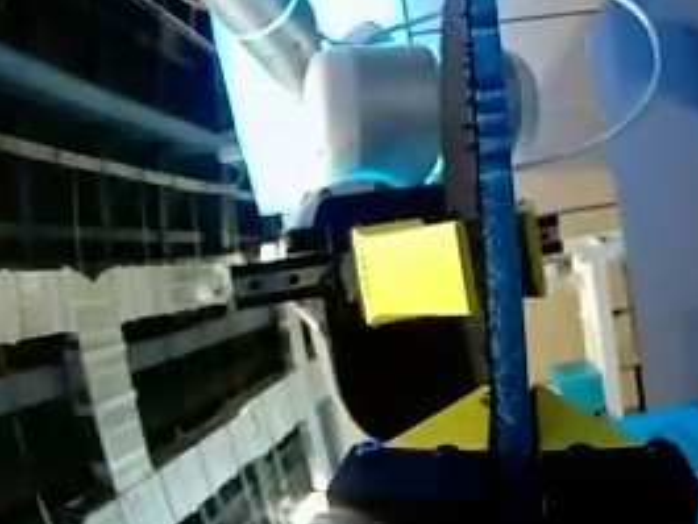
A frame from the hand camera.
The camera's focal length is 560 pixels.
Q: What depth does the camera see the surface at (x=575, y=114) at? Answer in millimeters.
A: 1999
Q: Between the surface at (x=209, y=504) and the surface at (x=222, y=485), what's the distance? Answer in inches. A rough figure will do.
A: 10
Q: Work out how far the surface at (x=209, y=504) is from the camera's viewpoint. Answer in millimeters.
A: 5241
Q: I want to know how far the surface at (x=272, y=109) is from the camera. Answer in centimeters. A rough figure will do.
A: 181
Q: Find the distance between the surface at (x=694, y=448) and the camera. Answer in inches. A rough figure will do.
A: 19
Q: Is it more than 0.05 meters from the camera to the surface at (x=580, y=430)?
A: Yes.
